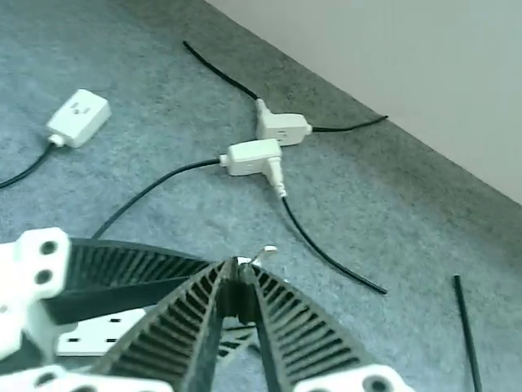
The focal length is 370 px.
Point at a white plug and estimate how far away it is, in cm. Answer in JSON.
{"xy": [75, 122], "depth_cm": 31.1}
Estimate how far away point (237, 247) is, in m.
0.308
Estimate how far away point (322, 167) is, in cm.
38.3
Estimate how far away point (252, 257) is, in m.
0.304
